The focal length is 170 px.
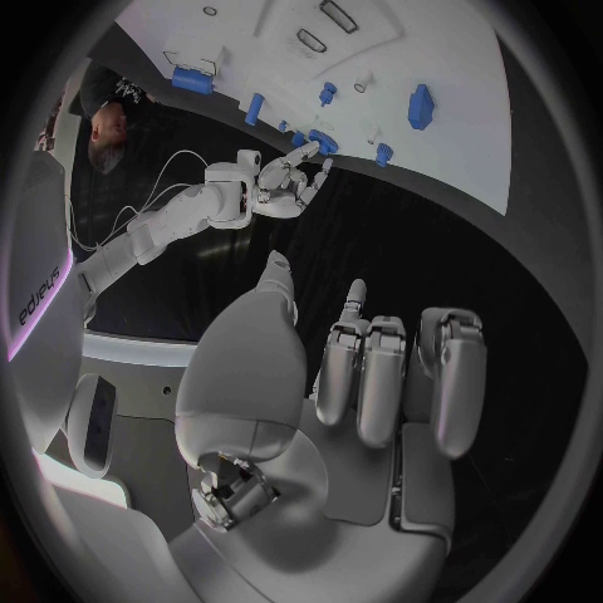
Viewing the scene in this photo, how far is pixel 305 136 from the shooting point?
312 millimetres

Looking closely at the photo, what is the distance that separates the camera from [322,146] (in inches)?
10.73

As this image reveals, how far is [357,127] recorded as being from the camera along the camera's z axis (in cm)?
18.3

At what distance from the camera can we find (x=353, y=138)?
218mm

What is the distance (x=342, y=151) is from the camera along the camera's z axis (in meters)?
0.288

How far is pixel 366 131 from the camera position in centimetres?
17.9

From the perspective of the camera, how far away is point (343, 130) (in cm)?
20.9

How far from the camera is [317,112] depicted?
0.196m
